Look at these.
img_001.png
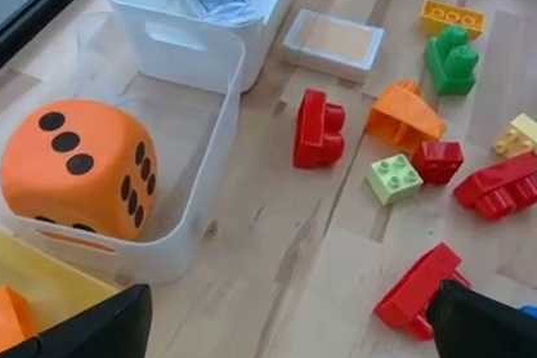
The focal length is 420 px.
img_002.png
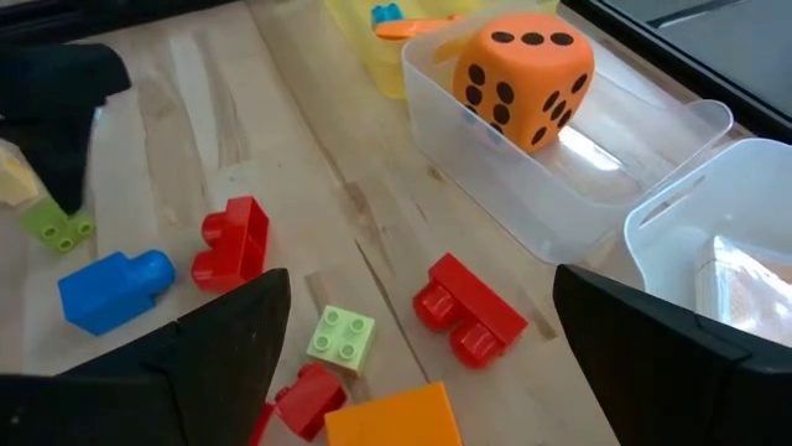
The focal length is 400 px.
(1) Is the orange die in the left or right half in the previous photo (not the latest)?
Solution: Left
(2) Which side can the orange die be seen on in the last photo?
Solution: Right
